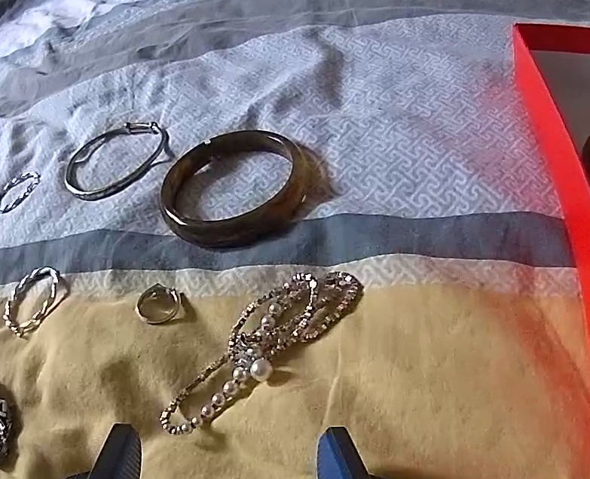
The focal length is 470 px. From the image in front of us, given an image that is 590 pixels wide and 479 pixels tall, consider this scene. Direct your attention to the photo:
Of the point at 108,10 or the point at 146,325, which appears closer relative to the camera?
the point at 146,325

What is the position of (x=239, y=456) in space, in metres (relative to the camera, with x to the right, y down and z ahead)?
(-0.017, 0.071, 0.141)

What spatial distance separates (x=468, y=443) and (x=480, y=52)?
0.224 m

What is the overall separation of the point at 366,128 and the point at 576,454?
17.3 cm

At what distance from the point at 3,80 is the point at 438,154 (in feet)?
1.827

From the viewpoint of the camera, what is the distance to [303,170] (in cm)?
21.7

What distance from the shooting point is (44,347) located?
0.611 feet

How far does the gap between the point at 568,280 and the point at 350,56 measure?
0.191 m

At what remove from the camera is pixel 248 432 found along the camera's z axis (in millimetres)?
146

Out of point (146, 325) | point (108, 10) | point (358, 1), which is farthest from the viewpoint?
point (108, 10)

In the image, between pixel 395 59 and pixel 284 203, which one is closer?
pixel 284 203

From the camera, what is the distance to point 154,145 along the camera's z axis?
271 mm

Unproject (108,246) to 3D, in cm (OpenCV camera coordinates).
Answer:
(-9.2, 0.2, 21.8)

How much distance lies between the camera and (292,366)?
0.524ft

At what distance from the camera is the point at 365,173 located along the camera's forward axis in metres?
0.211

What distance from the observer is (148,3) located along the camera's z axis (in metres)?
0.503

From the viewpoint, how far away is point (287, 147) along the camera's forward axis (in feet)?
0.752

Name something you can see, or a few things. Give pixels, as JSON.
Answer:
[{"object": "pearl chain", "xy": [262, 349]}]
